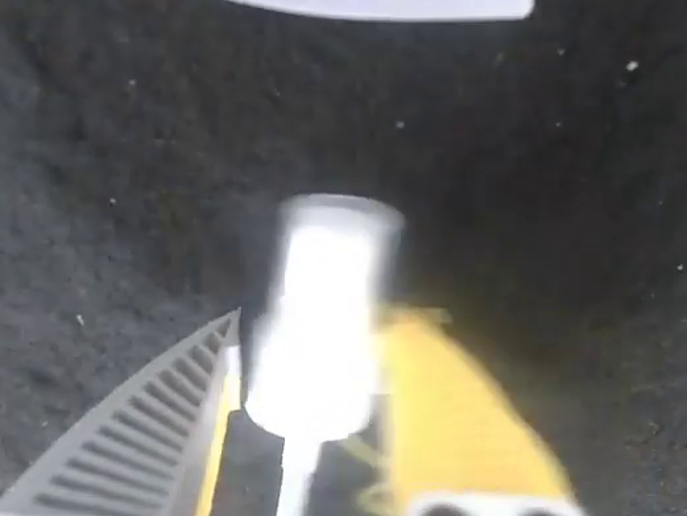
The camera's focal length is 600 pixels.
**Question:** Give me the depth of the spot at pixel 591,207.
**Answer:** Approximately 0.120 metres

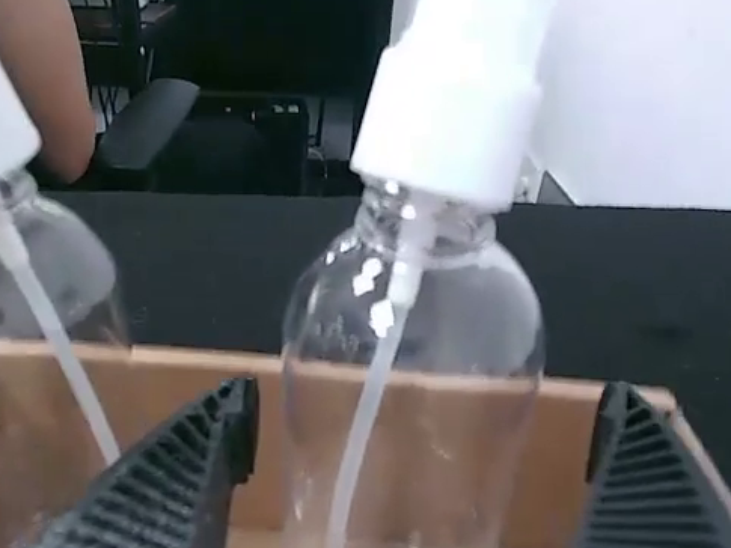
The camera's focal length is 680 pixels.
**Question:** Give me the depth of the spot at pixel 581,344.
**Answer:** Approximately 0.249 metres

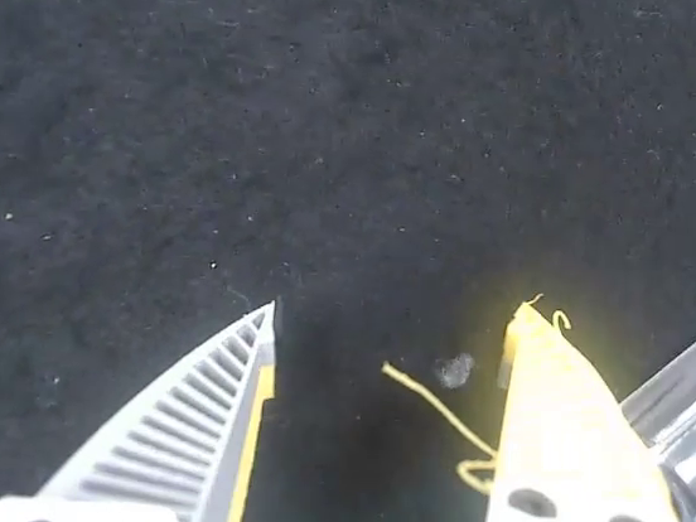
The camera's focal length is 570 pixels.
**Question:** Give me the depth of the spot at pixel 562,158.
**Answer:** Approximately 0.178 metres

